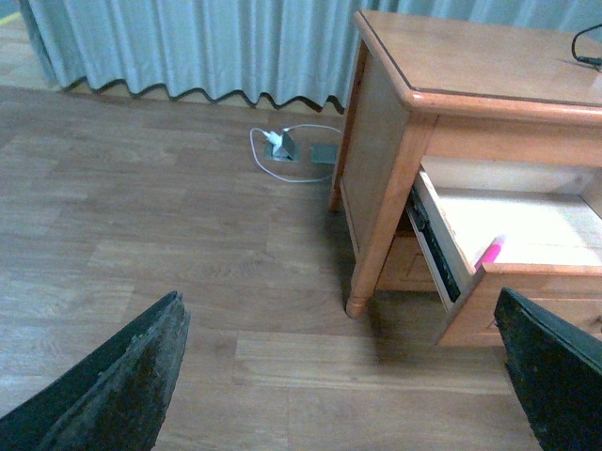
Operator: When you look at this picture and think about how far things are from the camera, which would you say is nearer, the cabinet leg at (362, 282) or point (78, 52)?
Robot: cabinet leg at (362, 282)
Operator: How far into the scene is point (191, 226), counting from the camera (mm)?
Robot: 971
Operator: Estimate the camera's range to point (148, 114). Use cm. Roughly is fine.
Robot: 137
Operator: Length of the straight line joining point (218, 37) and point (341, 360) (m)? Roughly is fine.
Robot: 1.19
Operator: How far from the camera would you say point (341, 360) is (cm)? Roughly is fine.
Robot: 73
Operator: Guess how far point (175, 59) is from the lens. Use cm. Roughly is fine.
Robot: 137
